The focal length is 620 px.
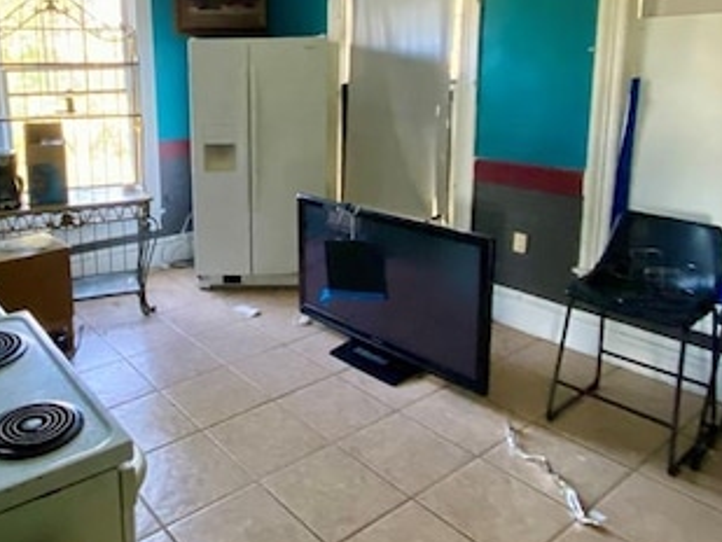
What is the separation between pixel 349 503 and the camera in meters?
2.26

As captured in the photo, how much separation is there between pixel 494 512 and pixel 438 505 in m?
0.17

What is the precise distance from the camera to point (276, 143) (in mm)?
3800

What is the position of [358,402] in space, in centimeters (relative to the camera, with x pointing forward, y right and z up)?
(284, -5, -53)

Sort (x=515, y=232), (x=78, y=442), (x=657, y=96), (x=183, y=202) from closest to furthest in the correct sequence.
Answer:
(x=78, y=442) → (x=657, y=96) → (x=515, y=232) → (x=183, y=202)

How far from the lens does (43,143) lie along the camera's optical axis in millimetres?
3125

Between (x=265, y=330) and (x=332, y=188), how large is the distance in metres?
1.14

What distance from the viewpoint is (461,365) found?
2880 mm

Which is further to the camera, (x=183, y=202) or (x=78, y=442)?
(x=183, y=202)

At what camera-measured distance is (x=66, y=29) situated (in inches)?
135

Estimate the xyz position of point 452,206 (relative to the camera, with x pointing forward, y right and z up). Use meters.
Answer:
(3.70, 0.47, 0.40)

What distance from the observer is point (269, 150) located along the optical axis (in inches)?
150

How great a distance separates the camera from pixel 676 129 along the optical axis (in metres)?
2.91

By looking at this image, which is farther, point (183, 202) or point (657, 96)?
point (183, 202)

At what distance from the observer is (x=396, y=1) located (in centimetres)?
363

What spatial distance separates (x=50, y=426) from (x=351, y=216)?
79.8 inches

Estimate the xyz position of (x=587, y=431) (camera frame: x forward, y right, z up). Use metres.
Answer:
(2.81, 0.83, -0.58)

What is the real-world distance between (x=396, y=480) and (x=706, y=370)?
60.9 inches

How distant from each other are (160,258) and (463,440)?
2.53 metres

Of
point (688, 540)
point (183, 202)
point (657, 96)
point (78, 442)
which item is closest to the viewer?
point (78, 442)

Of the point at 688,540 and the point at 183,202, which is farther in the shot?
the point at 183,202

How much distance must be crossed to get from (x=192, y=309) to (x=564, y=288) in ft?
6.52

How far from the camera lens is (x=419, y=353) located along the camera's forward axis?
3.01 m
